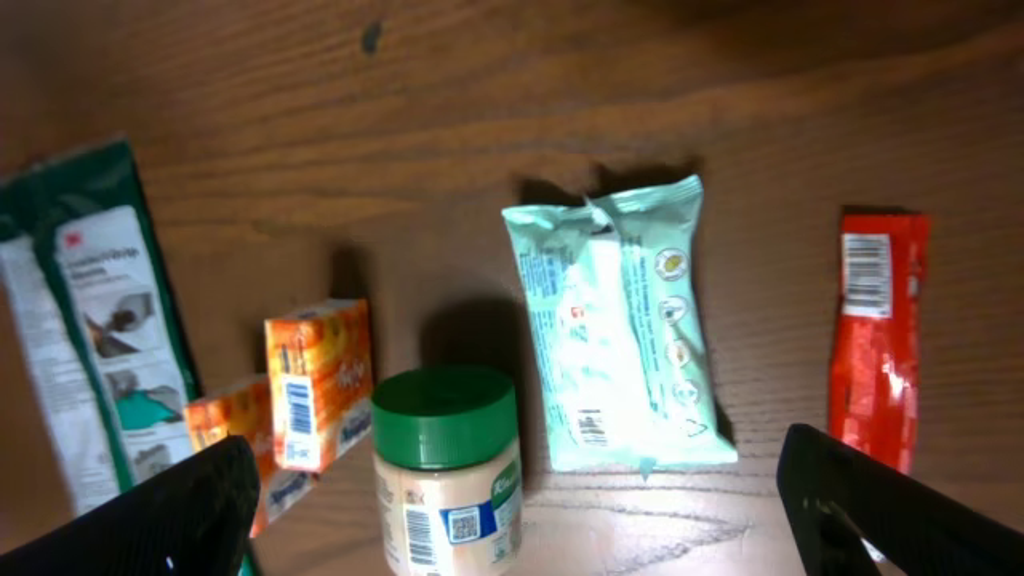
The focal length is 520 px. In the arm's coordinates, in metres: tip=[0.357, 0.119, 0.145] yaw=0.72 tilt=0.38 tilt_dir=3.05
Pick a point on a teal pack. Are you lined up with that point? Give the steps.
Teal pack: at (602, 250)
Where the gripper would land: (592, 322)
Gap right in the image ≈ 0.004 m
Gap up in the image ≈ 0.031 m
Image right, in the arm's axes = (cos(yaw), sin(yaw)) = (cos(0.72), sin(0.72)) = (0.752, 0.659)
Image up, in the arm's axes = (-sin(yaw), cos(yaw)) = (-0.659, 0.752)
Move = gap right · image right + gap up · image up = 0.004 · (0.752, 0.659) + 0.031 · (-0.659, 0.752) = (-0.017, 0.026) m
New position = tip + move = (0.357, 0.119) + (-0.017, 0.026) = (0.340, 0.145) m
Distance to move = √((-0.017)² + 0.026²) = 0.031 m
Lined up (within 0.02 m)? 0.031 ≥ 0.02, so no
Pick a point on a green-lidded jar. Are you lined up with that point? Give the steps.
Green-lidded jar: at (445, 429)
Where the gripper would land: (592, 322)
Gap right in the image ≈ -0.053 m
Gap up in the image ≈ -0.040 m
Image right, in the arm's axes = (cos(yaw), sin(yaw)) = (cos(0.72), sin(0.72)) = (0.752, 0.659)
Image up, in the arm's axes = (-sin(yaw), cos(yaw)) = (-0.659, 0.752)
Move = gap right · image right + gap up · image up = -0.053 · (0.752, 0.659) + (-0.040) · (-0.659, 0.752) = (-0.013, -0.065) m
New position = tip + move = (0.357, 0.119) + (-0.013, -0.065) = (0.344, 0.054) m
Distance to move = √((-0.013)² + (-0.065)²) = 0.066 m
Lined up (within 0.02 m)? 0.066 ≥ 0.02, so no
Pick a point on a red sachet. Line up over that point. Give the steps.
Red sachet: at (872, 402)
Where the gripper would land: (592, 322)
Gap right in the image ≈ 0.114 m
Gap up in the image ≈ -0.029 m
Image right, in the arm's axes = (cos(yaw), sin(yaw)) = (cos(0.72), sin(0.72)) = (0.752, 0.659)
Image up, in the arm's axes = (-sin(yaw), cos(yaw)) = (-0.659, 0.752)
Move = gap right · image right + gap up · image up = 0.114 · (0.752, 0.659) + (-0.029) · (-0.659, 0.752) = (0.105, 0.053) m
New position = tip + move = (0.357, 0.119) + (0.105, 0.053) = (0.462, 0.172) m
Distance to move = √(0.105² + 0.053²) = 0.118 m
Lined up before moving (within 0.02 m)? 0.118 ≥ 0.02, so no
